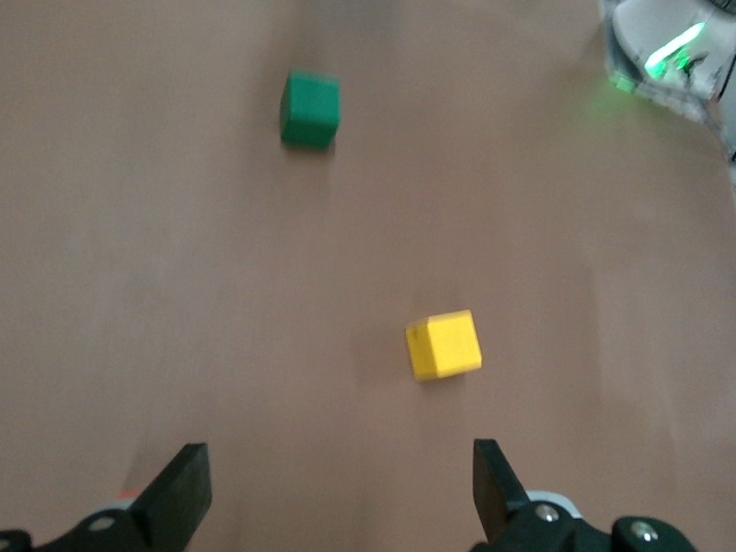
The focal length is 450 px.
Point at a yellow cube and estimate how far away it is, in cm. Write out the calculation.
Location: (443, 342)
Edge pixels: (409, 353), (477, 338)
Span in the image = sqrt((477 - 409)^2 + (353 - 338)^2) = 70 px
Real span ≈ 6.7 cm
Distance = focal length * real span / span in the image = 450 * 6.7 / 70 = 43.1 cm
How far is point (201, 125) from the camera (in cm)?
43.5
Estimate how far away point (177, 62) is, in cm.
44.4
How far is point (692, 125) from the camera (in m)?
0.758
